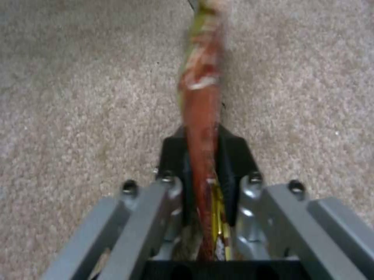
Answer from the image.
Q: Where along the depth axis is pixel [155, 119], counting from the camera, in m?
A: 0.141 m, roughly.
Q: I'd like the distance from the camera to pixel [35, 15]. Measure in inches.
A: Its depth is about 6.8 in.
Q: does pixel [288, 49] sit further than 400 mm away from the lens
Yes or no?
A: No
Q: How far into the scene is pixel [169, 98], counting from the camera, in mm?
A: Around 148 mm.
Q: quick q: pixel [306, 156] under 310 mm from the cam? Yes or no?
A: Yes
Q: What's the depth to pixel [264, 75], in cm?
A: It's 15.9 cm away.
